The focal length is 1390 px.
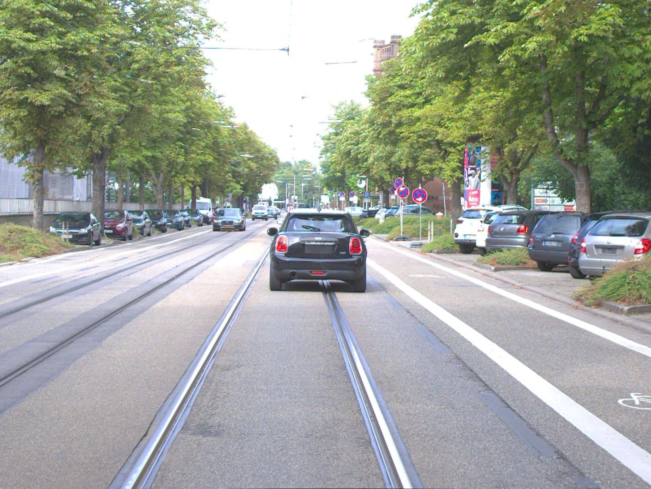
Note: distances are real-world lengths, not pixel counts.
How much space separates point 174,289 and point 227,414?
44.5 feet

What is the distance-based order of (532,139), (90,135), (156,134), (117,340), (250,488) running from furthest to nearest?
1. (156,134)
2. (90,135)
3. (532,139)
4. (117,340)
5. (250,488)

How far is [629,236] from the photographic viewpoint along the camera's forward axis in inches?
1030

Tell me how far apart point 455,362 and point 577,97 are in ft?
81.1

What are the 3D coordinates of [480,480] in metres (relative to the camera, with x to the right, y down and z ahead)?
(0.86, 1.30, 7.74)

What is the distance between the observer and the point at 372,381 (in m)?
12.2

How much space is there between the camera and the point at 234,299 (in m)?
21.4

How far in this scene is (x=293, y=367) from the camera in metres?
12.8

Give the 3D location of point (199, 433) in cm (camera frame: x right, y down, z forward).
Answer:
(-83, 124, 923)

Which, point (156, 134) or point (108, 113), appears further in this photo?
point (156, 134)

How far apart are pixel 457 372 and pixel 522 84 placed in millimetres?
30283

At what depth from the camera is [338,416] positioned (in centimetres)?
993

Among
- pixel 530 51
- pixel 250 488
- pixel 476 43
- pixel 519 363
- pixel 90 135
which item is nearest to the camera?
pixel 250 488

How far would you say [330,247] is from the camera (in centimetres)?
2315

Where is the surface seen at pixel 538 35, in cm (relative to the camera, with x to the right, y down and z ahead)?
(634, -618, 4142)

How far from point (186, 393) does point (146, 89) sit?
1971 inches

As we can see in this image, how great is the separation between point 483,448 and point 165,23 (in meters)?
52.8

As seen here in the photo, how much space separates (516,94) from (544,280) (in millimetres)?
20578

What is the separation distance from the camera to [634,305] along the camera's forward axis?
20378 mm

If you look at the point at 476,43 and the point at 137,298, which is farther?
the point at 476,43

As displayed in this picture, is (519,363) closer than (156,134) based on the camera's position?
Yes

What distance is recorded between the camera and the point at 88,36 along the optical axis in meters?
46.7

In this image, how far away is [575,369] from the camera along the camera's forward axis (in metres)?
13.2
